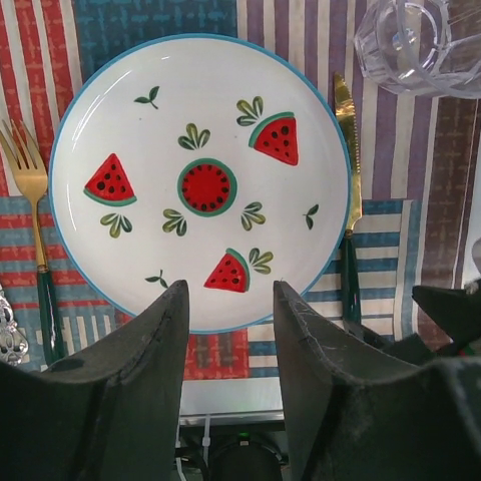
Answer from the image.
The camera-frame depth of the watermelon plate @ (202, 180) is 27.7 centimetres.
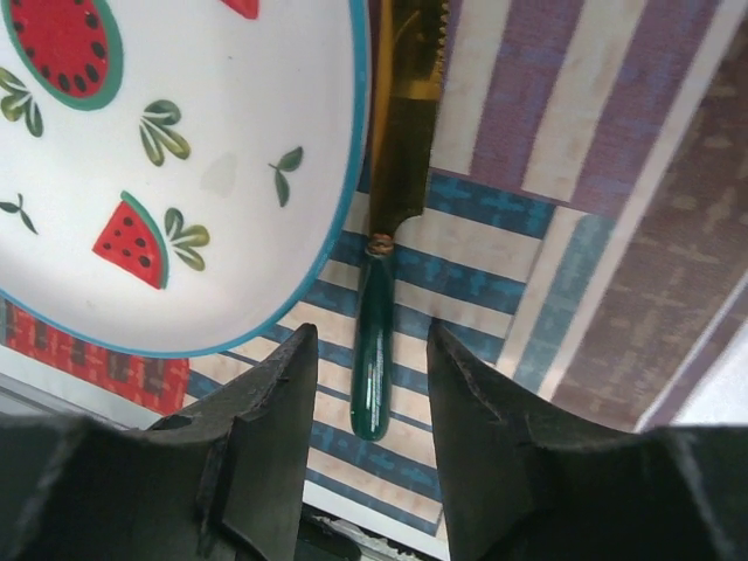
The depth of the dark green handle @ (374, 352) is 15.4 centimetres.
